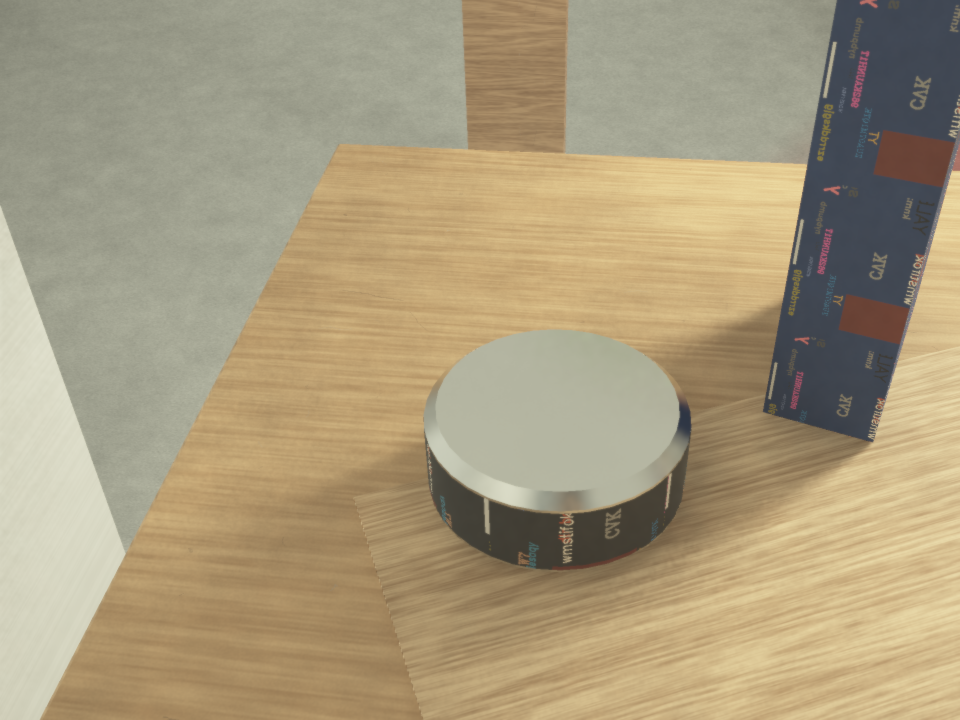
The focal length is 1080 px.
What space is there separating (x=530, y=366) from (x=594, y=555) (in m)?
0.067

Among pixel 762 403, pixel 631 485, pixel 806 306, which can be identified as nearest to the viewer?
pixel 631 485

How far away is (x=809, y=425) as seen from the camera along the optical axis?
0.382m

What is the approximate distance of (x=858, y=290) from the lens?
0.342m

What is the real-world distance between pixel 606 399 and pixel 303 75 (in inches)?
76.54

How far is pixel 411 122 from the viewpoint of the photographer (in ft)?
6.512

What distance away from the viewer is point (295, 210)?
5.763ft

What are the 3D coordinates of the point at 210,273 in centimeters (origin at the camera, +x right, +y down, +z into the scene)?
(-40.4, -13.0, 162.3)

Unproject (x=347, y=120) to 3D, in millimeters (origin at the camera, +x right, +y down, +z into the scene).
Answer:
(-245, -442, 1999)

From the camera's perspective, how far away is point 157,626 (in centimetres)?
32.5

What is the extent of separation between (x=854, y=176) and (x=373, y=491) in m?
0.182

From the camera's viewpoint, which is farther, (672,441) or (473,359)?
(473,359)

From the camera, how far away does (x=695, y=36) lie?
2246 millimetres

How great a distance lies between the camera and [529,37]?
1551 millimetres

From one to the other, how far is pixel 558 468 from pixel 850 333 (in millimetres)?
110

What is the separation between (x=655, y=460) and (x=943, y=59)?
13.6cm

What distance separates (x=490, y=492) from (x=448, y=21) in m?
2.175

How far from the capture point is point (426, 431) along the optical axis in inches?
13.38

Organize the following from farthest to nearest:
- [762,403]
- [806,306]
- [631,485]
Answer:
[762,403] → [806,306] → [631,485]

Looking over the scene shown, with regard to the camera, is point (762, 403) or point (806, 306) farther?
point (762, 403)

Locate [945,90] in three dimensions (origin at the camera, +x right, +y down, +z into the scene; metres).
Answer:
(0.126, -0.073, 0.294)

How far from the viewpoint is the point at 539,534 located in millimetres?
320

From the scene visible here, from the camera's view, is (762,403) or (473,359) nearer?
(473,359)
